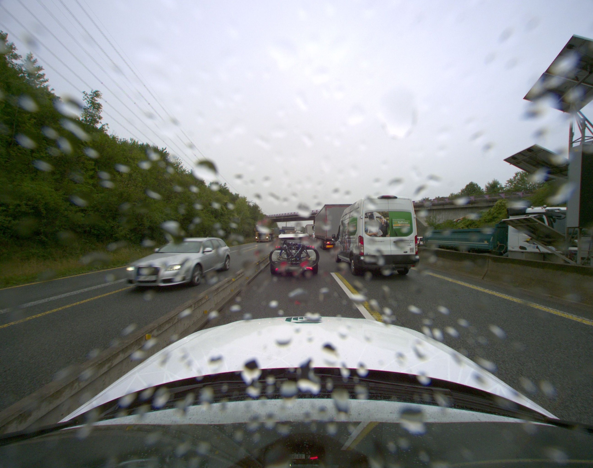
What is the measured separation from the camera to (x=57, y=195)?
1184 centimetres

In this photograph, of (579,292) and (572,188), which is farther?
(572,188)

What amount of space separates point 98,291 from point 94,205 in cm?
1203

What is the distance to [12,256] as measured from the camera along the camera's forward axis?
9621 mm

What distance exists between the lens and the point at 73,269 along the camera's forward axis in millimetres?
9512

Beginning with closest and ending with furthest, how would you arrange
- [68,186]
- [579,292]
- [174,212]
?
1. [579,292]
2. [68,186]
3. [174,212]

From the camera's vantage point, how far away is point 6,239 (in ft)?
31.7

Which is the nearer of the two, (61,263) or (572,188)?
(572,188)

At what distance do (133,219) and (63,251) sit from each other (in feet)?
17.0

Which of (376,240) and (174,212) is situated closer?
(376,240)

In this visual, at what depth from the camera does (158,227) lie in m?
19.7

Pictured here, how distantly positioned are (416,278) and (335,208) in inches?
467

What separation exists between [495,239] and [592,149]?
20.1 feet

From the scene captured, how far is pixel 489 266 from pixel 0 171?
23.6 meters

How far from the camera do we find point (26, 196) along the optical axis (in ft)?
34.1

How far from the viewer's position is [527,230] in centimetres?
732

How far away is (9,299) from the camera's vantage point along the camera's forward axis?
5.40 m

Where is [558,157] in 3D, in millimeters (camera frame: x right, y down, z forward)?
(7514, -2169, 6456)

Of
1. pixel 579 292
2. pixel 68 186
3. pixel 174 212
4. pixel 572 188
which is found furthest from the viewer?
pixel 174 212

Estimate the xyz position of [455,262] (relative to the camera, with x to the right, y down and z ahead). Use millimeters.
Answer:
(6106, 1149, 8764)

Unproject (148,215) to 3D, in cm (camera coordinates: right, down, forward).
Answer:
(-1212, -137, 1772)

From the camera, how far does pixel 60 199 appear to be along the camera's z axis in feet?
38.1

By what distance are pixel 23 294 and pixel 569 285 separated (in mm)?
13480
